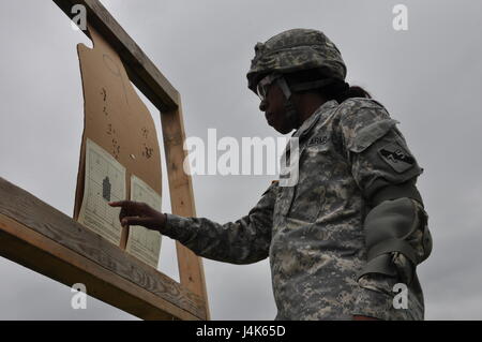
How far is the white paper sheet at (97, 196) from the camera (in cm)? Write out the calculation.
Opposite edges: (87, 139), (118, 245)
Actual size ~ 41.1 cm
Size in pixels = sqrt((118 - 87)**2 + (245 - 139)**2) = 110 px
Focal length ~ 630 px
Distance = focal length * actual size / size in pixels = 630 * 41.1 / 110 = 235.4 cm
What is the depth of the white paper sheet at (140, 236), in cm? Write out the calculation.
Opposite edges: (132, 175), (156, 268)
Actual size ~ 40.8 cm
Size in pixels = sqrt((156 - 132)**2 + (268 - 175)**2) = 96 px
Distance = focal length * actual size / size in pixels = 630 * 40.8 / 96 = 267.8 cm
